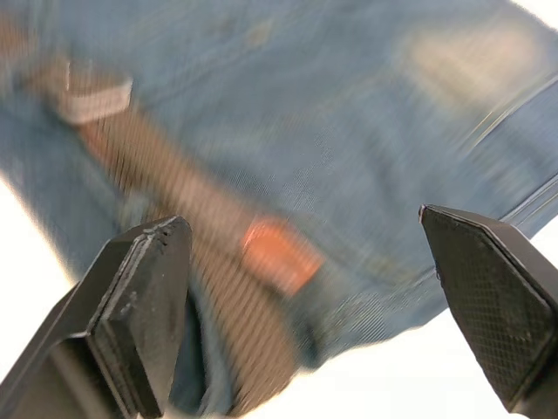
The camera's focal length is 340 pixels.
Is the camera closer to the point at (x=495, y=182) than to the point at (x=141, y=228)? no
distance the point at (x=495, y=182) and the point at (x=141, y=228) 16.9 centimetres
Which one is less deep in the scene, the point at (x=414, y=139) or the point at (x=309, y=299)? the point at (x=309, y=299)
